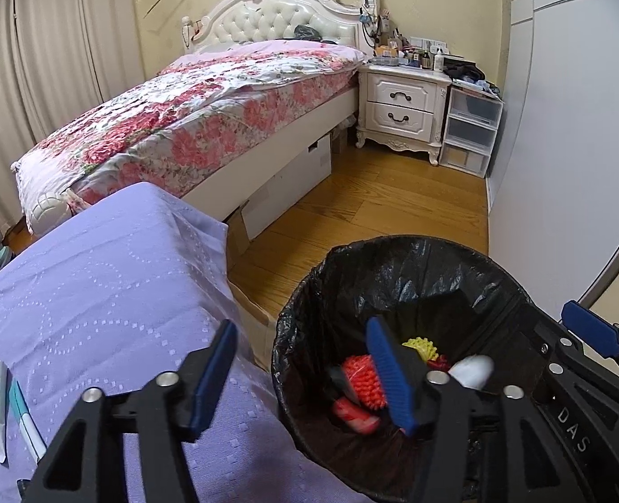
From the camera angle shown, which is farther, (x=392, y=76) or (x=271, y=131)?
(x=392, y=76)

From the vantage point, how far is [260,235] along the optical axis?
3.790ft

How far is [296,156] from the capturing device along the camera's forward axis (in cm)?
114.5

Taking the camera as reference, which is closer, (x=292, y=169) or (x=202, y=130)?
(x=202, y=130)

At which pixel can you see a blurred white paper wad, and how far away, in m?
(473, 370), 0.245 m

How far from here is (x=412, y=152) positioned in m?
1.65

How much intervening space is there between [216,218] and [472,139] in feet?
4.83

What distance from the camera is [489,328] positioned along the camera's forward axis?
25.6 centimetres

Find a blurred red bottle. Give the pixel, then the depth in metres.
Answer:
(354, 410), 0.250 metres

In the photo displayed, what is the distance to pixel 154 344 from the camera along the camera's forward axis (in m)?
0.14

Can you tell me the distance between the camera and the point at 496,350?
0.24 m

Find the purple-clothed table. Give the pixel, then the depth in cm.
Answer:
[96,291], 17.0 cm

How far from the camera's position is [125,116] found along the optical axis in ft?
2.02

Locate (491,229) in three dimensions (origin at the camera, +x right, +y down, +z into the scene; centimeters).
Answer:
(82.7, -10.4, 104.9)

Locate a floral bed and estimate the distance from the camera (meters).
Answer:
(208, 103), 0.658 meters

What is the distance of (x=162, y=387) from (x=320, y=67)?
1305 millimetres

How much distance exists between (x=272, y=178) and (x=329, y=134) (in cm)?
47.1

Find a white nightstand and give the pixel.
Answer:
[401,103]

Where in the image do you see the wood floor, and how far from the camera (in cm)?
(388, 197), 130.4 cm

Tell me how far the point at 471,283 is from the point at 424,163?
1498mm

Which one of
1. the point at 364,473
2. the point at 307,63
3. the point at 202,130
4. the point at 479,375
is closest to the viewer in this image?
the point at 364,473

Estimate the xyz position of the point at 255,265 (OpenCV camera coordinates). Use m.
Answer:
(-0.205, 0.054, 1.036)

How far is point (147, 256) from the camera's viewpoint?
0.19 meters
